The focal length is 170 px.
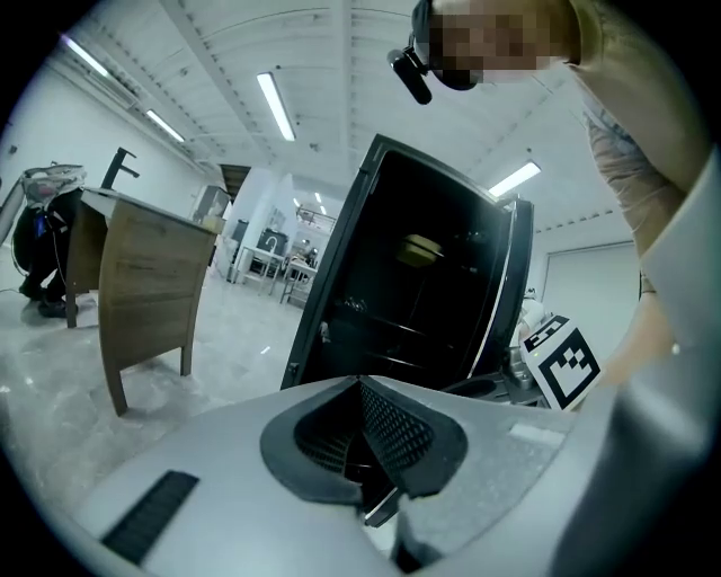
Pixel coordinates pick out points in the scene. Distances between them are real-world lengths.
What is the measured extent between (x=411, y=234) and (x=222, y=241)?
3.663 metres

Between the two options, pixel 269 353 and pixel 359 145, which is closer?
pixel 269 353

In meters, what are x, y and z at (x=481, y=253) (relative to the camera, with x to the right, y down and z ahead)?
(0.310, -0.091, 0.374)

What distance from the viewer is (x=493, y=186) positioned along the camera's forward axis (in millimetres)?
1735

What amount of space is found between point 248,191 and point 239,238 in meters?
1.247

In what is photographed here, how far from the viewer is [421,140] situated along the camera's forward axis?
1.863 meters

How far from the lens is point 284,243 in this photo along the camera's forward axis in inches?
145.53

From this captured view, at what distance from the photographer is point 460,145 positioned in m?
1.686

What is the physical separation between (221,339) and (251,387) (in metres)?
0.575

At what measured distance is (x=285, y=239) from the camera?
145.57 inches

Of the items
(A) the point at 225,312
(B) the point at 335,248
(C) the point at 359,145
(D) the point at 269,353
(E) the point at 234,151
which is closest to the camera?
(B) the point at 335,248

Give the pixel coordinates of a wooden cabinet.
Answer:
(147, 281)

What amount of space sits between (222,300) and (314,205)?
135.77 inches

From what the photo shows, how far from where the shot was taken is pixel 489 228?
1.172 ft

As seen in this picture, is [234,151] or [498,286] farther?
[234,151]

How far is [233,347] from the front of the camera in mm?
1087

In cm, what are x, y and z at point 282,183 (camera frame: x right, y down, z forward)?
(-182.9, -249.2, 342.8)

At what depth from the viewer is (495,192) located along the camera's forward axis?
1.798 metres
